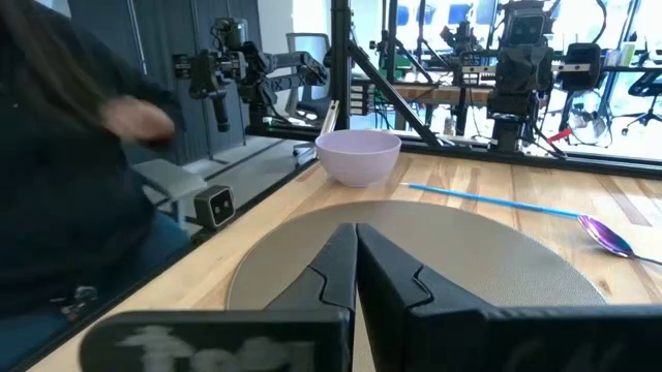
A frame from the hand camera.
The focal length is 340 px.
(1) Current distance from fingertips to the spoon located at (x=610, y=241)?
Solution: roughly 43.8cm
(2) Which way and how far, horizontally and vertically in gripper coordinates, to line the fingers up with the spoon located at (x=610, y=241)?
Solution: right by 32.5cm, then down by 14.9cm
